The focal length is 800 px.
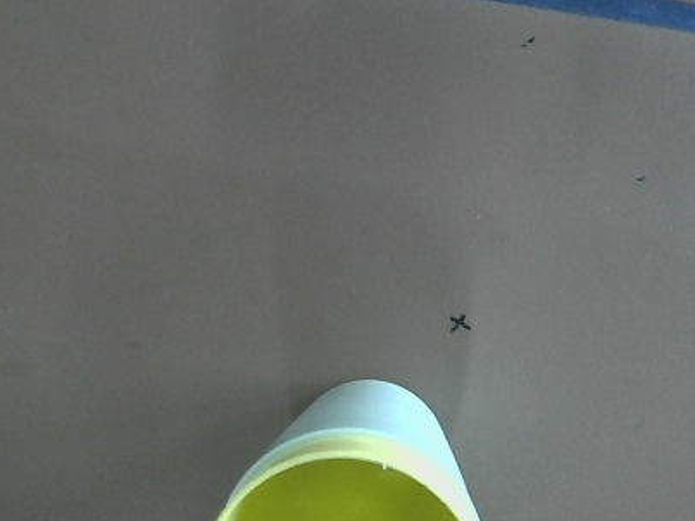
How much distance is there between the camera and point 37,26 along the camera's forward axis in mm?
299

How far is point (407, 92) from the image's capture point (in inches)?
11.39

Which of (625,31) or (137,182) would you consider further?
(137,182)

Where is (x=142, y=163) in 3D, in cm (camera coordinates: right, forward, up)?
(-7.7, 30.3, 3.7)

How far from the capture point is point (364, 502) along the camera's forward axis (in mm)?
299

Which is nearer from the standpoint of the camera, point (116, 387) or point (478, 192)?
point (478, 192)

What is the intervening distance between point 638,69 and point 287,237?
0.469 feet

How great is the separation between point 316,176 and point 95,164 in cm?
8.4

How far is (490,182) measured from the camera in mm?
291

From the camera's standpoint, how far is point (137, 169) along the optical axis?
30.3 centimetres

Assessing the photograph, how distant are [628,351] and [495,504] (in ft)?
0.25

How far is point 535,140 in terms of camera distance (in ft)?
0.94

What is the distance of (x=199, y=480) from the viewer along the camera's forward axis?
319mm

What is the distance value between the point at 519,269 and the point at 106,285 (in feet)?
0.52

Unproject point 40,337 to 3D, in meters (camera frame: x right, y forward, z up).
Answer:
(-0.118, 0.316, -0.029)

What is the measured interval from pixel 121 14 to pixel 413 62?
4.32 inches

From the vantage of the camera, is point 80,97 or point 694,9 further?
point 80,97

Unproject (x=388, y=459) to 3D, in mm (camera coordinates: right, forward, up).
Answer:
(11, 216, -53)

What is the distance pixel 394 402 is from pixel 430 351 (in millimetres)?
38

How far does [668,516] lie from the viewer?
11.97 inches

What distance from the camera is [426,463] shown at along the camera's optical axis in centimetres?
22.3
